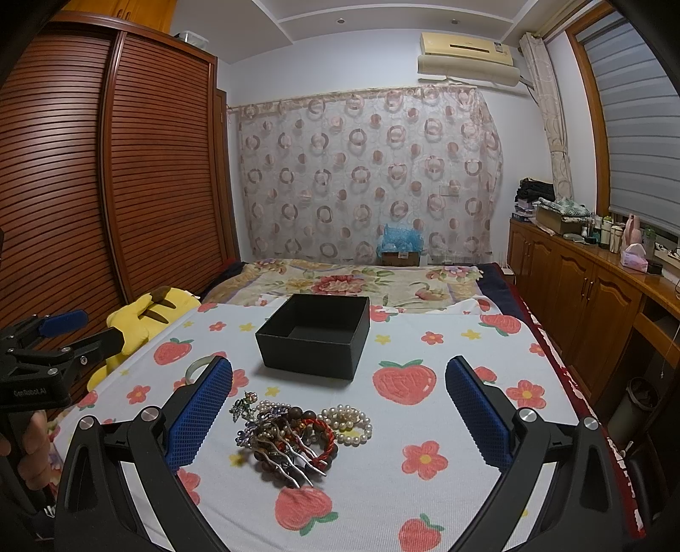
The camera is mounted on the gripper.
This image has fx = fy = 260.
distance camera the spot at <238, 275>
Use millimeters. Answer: Around 1349 mm.
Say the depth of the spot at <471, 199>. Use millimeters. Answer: The depth is 1858 mm.
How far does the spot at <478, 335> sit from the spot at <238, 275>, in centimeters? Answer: ~125.5 cm
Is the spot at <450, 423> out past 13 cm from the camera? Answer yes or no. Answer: yes
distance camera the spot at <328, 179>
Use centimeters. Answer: Close to 207.2 cm.
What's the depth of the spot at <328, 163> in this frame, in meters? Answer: About 2.019 m from the camera.
